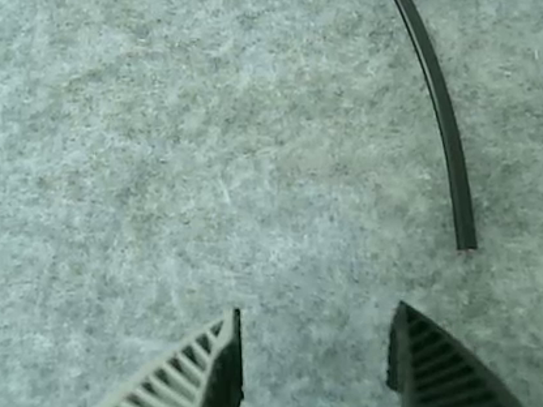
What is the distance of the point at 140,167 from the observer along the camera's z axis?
0.596 feet

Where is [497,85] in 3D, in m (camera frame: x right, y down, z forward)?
(0.069, -0.036, 0.179)

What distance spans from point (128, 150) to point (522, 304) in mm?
123

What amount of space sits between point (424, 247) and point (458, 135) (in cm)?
3.4

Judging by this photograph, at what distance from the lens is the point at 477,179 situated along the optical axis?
0.17 metres

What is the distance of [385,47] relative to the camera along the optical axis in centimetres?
18.8

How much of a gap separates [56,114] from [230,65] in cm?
5.7

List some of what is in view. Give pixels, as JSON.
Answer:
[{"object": "black cord", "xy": [441, 106]}]

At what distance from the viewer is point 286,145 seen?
0.18 metres

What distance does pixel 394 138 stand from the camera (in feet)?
0.58

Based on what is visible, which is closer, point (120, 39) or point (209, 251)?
point (209, 251)

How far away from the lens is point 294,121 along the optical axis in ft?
0.60

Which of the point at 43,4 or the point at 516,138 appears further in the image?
the point at 43,4

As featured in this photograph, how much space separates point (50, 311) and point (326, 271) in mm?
79

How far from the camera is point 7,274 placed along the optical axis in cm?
17.4

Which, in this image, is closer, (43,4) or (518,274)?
(518,274)

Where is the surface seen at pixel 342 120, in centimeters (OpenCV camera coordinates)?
(2.2, -2.5, 18.0)

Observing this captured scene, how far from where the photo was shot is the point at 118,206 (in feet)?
0.58
